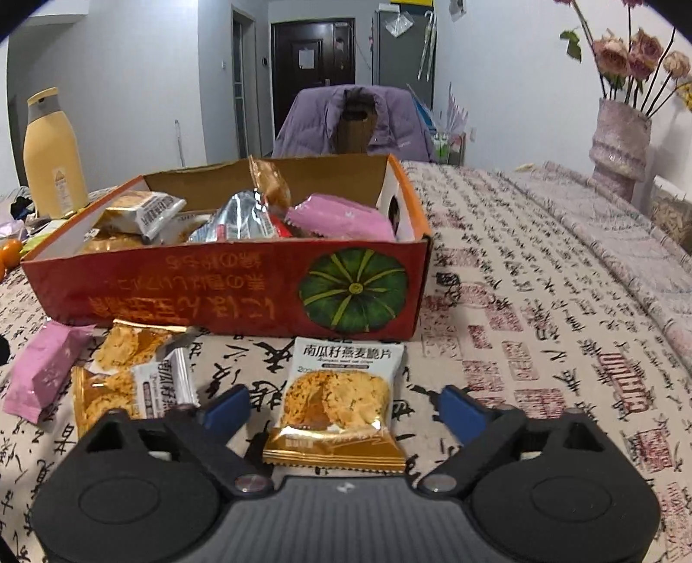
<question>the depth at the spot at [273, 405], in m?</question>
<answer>About 0.161 metres from the camera.</answer>
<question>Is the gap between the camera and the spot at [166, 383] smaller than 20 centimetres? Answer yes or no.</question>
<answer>yes</answer>
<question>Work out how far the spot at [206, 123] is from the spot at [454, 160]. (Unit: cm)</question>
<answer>Best guess: 207.4 centimetres.</answer>
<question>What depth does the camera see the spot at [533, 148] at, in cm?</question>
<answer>Estimated at 94.4 centimetres.</answer>
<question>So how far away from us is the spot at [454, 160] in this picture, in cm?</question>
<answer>Somewhere near 178.9 centimetres.</answer>
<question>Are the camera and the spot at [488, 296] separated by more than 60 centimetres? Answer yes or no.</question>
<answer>no</answer>
